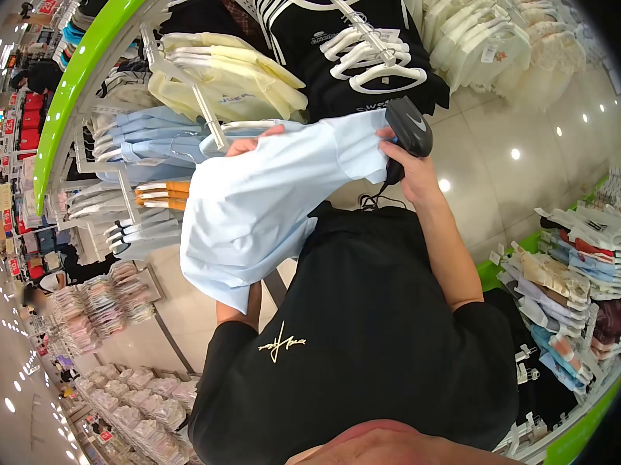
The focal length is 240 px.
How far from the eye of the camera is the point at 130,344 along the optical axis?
10.295 feet

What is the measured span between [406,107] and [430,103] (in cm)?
44.8

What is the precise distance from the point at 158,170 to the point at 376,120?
83.6 cm

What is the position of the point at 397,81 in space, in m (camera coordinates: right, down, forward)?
(0.242, -0.397, 0.511)

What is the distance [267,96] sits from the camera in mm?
516

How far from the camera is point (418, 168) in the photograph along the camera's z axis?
34.2 centimetres

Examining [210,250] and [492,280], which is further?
[492,280]

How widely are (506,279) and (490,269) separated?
0.711ft

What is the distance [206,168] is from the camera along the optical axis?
1.117 ft

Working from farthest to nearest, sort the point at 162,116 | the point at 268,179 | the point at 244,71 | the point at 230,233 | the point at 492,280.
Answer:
the point at 492,280, the point at 162,116, the point at 244,71, the point at 230,233, the point at 268,179

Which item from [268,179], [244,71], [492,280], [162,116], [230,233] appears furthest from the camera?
[492,280]

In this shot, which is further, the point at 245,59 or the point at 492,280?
the point at 492,280

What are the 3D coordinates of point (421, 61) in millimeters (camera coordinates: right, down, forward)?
(337, -488, 503)

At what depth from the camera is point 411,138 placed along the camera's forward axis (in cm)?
32.2

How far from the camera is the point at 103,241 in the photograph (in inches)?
32.17

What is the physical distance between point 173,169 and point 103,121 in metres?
0.41

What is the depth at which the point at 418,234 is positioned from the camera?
464 millimetres

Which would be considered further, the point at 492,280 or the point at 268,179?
the point at 492,280

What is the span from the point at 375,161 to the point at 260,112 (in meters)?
0.53

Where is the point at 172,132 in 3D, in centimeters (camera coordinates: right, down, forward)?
(-45.4, -34.1, 65.2)

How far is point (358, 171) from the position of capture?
40.9cm

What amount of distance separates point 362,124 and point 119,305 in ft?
7.74

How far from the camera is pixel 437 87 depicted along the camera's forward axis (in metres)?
0.56
